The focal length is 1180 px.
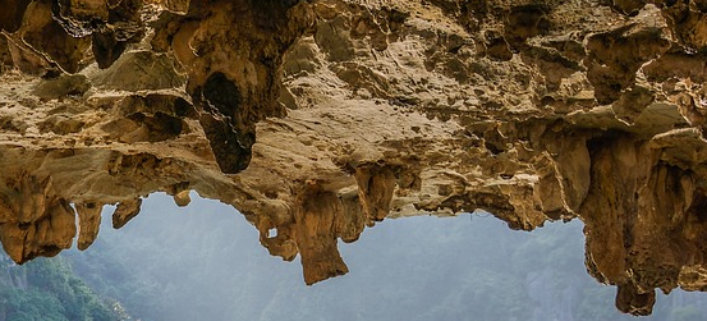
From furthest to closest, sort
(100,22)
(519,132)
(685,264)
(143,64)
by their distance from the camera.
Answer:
(685,264), (519,132), (143,64), (100,22)

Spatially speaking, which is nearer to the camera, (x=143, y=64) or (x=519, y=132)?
(x=143, y=64)

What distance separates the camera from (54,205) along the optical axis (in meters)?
11.0

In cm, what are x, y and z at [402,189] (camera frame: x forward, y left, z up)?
(1132, -44, -28)

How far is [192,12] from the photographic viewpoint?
22.4 feet

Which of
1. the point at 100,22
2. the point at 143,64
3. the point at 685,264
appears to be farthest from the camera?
the point at 685,264

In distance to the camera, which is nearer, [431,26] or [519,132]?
[431,26]

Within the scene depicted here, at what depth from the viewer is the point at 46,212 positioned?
1094 centimetres

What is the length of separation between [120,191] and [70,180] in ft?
1.79

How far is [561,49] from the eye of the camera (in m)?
7.71

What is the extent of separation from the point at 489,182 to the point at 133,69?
180 inches

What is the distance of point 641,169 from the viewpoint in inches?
387

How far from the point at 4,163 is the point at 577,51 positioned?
502 cm

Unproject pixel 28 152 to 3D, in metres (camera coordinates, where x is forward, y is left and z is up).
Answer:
(9.85, 2.78, 0.07)

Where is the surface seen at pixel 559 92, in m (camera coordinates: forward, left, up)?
(8.61, -1.42, 0.47)

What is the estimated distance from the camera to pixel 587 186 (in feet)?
31.6

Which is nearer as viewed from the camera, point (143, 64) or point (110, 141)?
point (143, 64)

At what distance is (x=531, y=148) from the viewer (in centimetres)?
954

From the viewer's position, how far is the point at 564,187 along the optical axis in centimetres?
958

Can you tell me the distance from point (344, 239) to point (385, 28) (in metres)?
4.73

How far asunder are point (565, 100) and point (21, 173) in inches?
187

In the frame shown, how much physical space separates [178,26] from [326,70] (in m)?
1.40

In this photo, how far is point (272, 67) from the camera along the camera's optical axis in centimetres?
699
